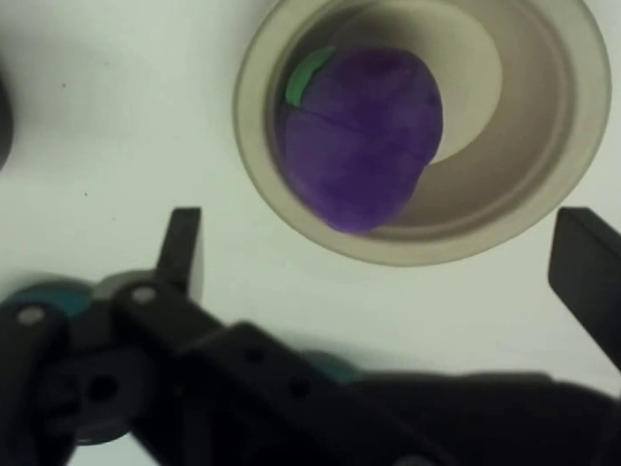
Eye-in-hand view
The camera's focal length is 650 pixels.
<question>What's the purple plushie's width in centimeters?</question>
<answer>7 cm</answer>
